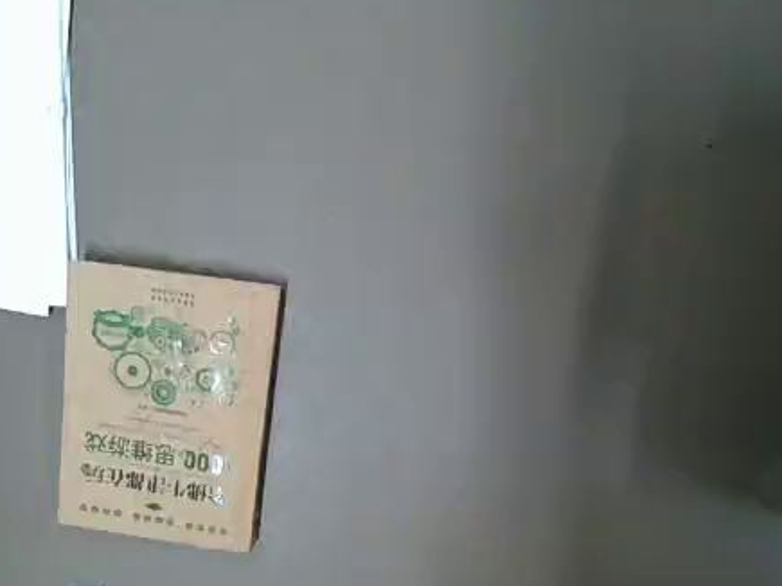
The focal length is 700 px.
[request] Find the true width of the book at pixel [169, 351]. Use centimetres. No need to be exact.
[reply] 17
